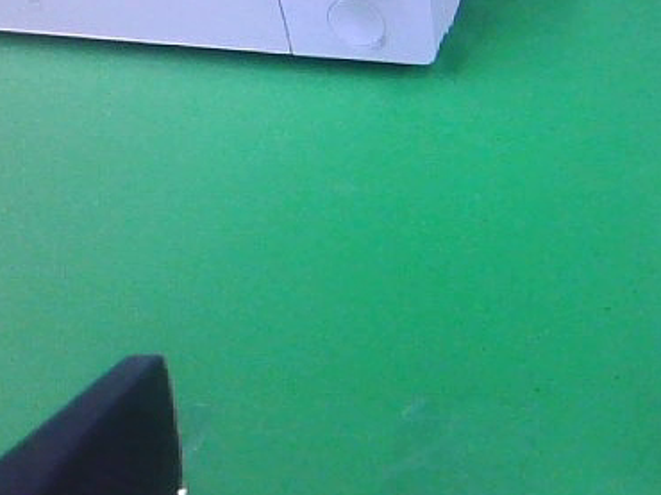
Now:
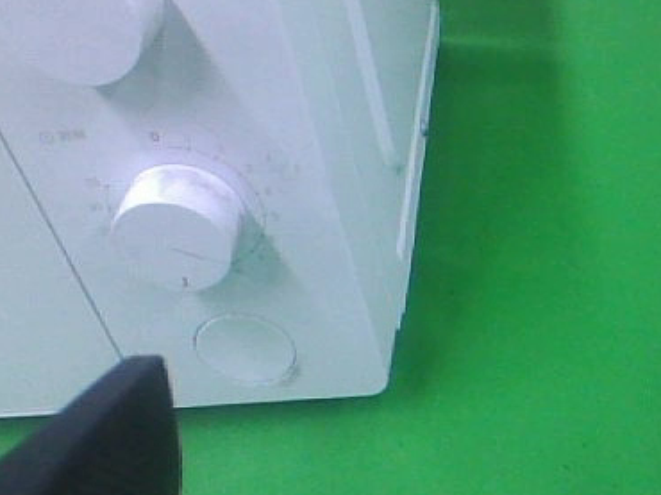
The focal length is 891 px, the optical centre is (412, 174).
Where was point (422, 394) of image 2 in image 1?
[454, 74]
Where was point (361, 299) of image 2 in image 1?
[429, 1]
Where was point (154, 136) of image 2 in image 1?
out of view
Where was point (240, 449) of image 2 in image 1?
[342, 86]
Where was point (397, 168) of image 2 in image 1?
out of view
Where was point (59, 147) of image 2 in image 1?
out of view
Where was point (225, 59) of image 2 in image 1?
out of view
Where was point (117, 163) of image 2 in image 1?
out of view
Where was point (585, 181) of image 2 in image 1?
out of view
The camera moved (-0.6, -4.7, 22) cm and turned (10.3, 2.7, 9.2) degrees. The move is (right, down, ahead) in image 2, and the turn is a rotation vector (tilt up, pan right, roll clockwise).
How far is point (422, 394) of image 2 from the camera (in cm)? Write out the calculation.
Same point in image 1: (454, 74)
Lens distortion: small
Corrected for the turn = (454, 74) rotated by (-10.3, -2.7, -9.2) degrees = (408, 232)
Shift in y = 232 - 394 = -162 px
Pixels from centre = 232 - 174 = 58 px
Depth = (focal length · move down - pixels from centre · move ahead) / shift = (891 · (-4.7) - 58 · 22) / (-162) = (-4187.7 - 1276) / (-162) = -5463.7 / (-162) = 33.7 cm
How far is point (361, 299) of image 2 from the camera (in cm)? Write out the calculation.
Same point in image 1: (429, 1)
Lens distortion: small
Corrected for the turn = (429, 1) rotated by (-10.3, -2.7, -9.2) degrees = (372, 165)
Shift in y = 165 - 299 = -134 px
Pixels from centre = 165 - 174 = -9 px
Depth = (focal length · move down - pixels from centre · move ahead) / shift = (891 · (-4.7) - (-9) · 22) / (-134) = (-4187.7 - (-198)) / (-134) = -3989.7 / (-134) = 29.8 cm
